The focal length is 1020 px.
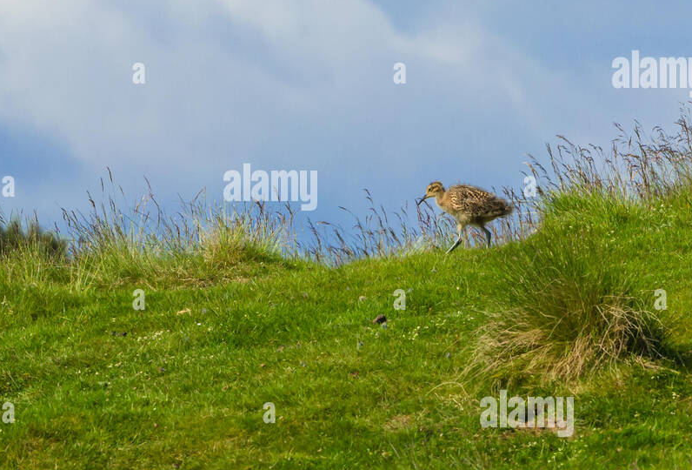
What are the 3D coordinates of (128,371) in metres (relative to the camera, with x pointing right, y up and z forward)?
(-2.91, -1.82, 13.46)

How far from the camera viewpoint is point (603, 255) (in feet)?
40.2

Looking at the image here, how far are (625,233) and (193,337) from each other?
7465mm

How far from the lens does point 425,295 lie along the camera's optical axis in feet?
48.1

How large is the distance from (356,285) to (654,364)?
550 centimetres

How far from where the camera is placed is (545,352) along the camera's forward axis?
1156cm

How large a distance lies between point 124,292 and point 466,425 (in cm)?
777

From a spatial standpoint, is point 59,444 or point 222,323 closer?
point 59,444

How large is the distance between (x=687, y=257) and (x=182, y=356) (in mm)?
7581

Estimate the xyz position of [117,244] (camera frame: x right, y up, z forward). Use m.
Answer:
(-4.28, -0.17, 18.86)

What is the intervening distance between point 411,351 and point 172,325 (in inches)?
157

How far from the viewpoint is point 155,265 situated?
59.8 feet

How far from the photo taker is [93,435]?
11529 mm

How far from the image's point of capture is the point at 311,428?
36.5ft

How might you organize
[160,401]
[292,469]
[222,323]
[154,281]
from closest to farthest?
[292,469], [160,401], [222,323], [154,281]

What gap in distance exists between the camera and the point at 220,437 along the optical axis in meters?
11.2

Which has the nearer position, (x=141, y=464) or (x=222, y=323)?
(x=141, y=464)

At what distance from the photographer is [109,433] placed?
1159 cm

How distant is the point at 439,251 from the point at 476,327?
4.67 metres

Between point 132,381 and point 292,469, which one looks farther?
point 132,381

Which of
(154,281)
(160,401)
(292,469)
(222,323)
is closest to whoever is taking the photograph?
(292,469)

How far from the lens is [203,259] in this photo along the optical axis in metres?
18.5

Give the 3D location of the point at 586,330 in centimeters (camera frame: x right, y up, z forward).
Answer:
(267, -106, 1158)
